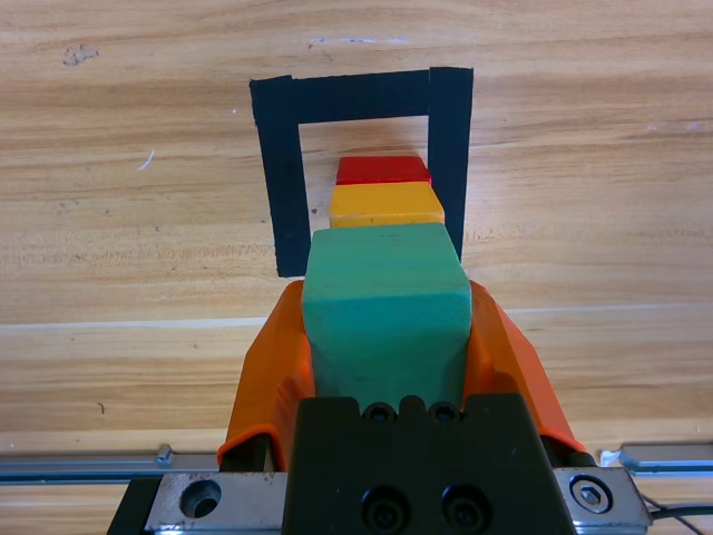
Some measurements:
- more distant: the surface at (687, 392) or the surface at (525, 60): the surface at (687, 392)
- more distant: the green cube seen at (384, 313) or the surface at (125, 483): the surface at (125, 483)
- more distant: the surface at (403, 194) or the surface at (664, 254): the surface at (664, 254)
